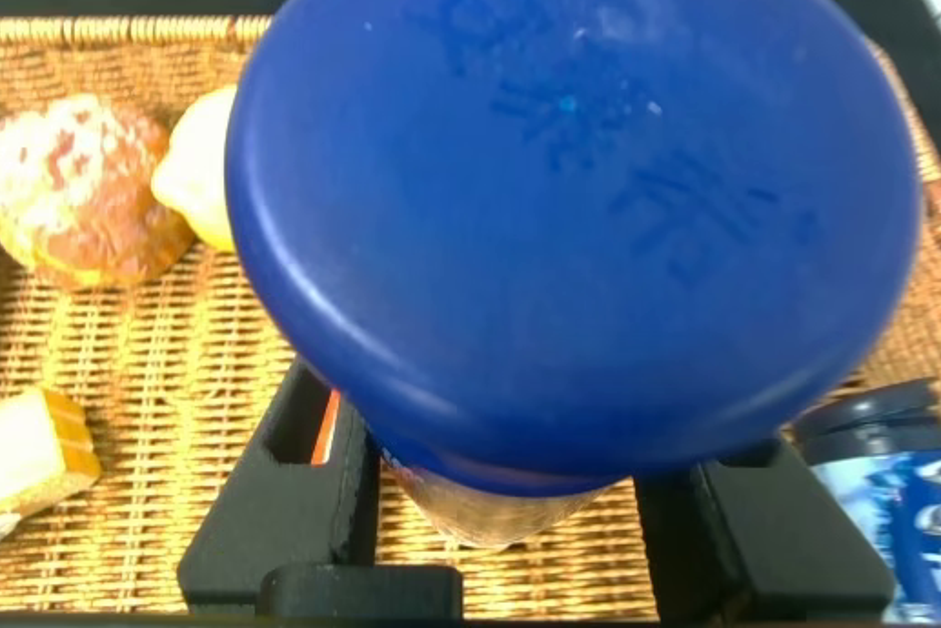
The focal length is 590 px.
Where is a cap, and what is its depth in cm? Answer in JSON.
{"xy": [572, 175], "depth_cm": 6.3}
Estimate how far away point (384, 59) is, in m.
0.068
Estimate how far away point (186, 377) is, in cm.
23.7
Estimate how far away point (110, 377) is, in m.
0.236
